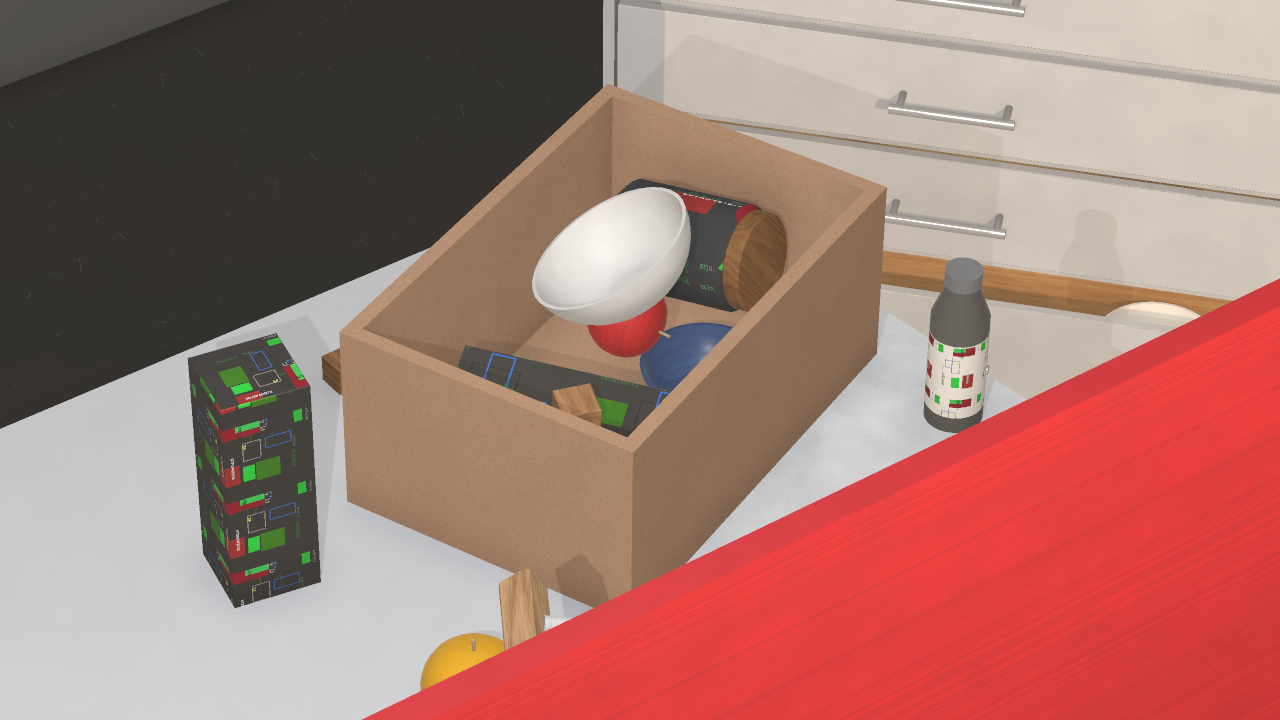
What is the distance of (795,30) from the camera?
420.3 centimetres

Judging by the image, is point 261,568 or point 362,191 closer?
point 261,568

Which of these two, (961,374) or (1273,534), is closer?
(1273,534)

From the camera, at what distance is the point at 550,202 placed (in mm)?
3255

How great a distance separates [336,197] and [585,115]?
1671mm

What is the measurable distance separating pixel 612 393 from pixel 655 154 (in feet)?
0.912

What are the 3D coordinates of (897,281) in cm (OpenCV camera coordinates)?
(28.8, -8.8, 453.1)

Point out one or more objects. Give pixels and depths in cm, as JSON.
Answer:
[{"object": "bottle", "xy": [957, 349], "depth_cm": 317.3}, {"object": "box", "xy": [255, 469], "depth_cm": 298.6}]

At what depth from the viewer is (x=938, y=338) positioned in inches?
125.05

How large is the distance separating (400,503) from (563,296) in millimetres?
216

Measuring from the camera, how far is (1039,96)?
4188 mm

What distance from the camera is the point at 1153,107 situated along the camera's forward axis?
163.98 inches

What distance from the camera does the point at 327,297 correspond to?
335.4 cm

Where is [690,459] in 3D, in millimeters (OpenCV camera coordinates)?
(38, 75, 3042)

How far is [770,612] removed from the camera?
2.283 metres

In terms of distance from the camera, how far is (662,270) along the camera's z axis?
3.115 m

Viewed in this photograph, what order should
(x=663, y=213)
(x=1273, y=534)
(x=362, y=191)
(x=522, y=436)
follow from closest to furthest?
1. (x=1273, y=534)
2. (x=522, y=436)
3. (x=663, y=213)
4. (x=362, y=191)

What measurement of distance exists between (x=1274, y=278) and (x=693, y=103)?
63.9 centimetres
